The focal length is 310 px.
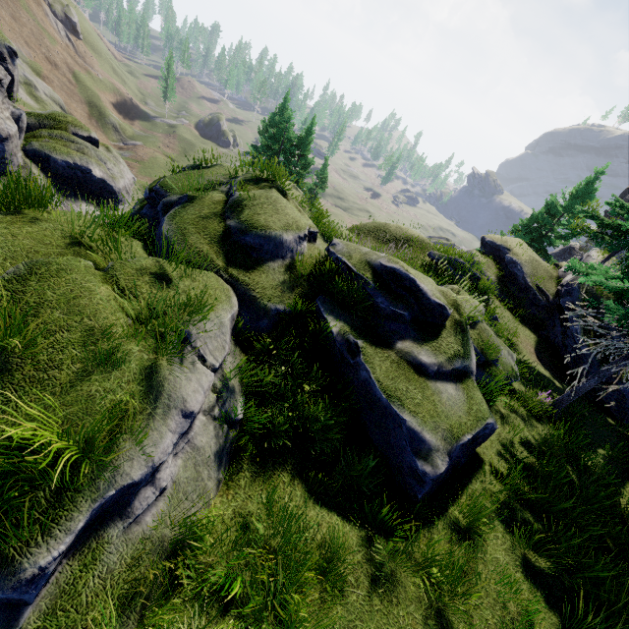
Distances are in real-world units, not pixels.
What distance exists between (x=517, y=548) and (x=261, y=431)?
202 inches

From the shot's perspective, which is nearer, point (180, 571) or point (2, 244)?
point (180, 571)

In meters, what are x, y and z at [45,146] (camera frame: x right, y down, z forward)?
(-12.64, -7.88, 14.79)

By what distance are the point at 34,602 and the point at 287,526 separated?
2803 millimetres

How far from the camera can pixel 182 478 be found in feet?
14.8

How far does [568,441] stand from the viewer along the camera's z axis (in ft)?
30.0

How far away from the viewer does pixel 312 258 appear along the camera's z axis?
8359 mm

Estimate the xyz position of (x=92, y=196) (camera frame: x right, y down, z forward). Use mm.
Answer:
(-12145, -6490, 17234)

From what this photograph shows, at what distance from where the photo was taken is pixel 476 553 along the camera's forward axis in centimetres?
538

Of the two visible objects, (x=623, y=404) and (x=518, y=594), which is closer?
(x=518, y=594)

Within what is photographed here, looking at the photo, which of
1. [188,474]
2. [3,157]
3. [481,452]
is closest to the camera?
[188,474]

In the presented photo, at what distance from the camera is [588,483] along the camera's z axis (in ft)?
24.5

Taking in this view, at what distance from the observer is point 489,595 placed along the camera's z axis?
4.88 metres

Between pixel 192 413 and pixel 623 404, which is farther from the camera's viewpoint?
pixel 623 404

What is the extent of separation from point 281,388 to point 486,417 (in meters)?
4.44

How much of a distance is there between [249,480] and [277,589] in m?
1.75

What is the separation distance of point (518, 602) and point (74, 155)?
2237cm

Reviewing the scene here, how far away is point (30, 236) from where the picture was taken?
4715 mm

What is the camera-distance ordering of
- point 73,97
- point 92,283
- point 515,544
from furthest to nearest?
1. point 73,97
2. point 515,544
3. point 92,283

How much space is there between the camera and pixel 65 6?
59781 mm

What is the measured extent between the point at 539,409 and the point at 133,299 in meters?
10.9

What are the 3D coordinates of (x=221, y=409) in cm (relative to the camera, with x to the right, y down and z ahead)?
(-164, 167, 555)

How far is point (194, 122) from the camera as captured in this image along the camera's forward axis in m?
78.8
